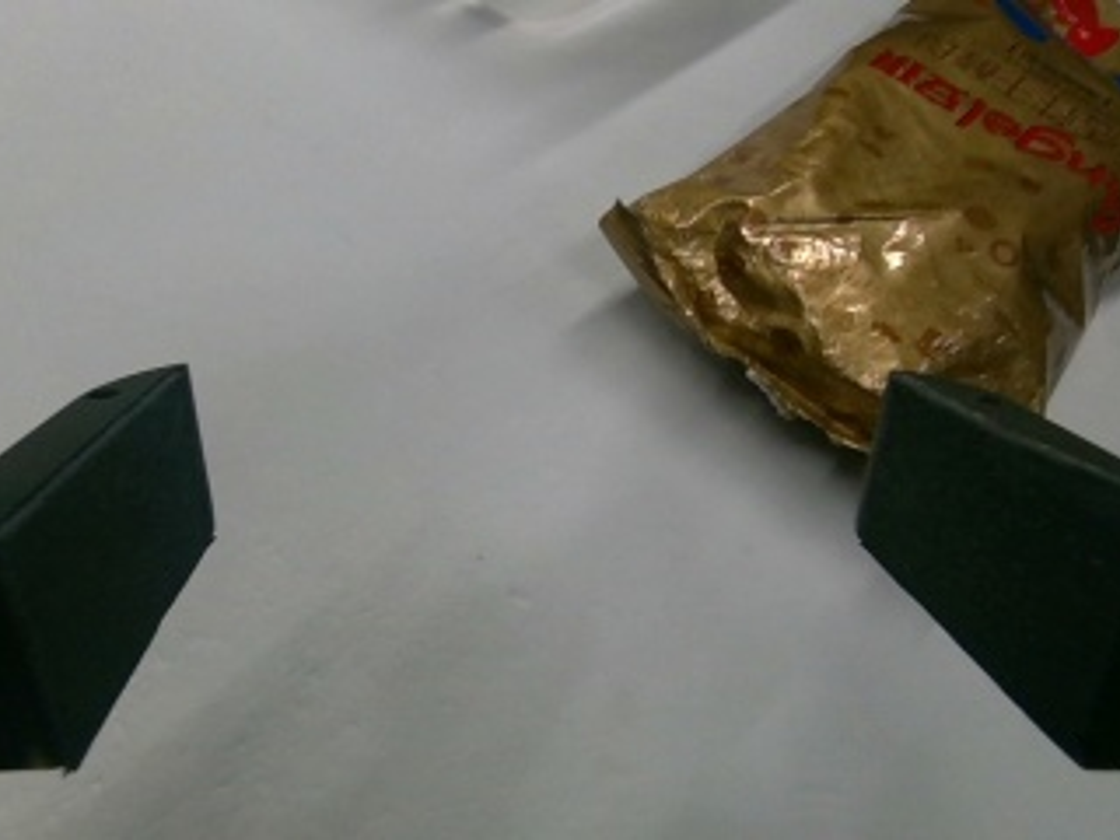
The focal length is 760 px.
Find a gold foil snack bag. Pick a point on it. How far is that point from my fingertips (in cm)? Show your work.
Where the fingertips would meet: pixel (552, 463), depth: about 11.2 cm
Gold foil snack bag: pixel (901, 236), depth: about 14.7 cm
Forward = object depth - fingertip depth = 14.7 - 11.2 = 3.5 cm
Right of the fingertips: about 7.2 cm
Down from the fingertips: about -4.2 cm
Straight-line distance = sqrt(forward^2 + right^2 + down^2) = sqrt(3.5^2 + 7.2^2 + (-4.2)^2) = 9.0 cm
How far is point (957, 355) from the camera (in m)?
0.139
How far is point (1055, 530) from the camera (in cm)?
6.8
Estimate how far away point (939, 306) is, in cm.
14.2
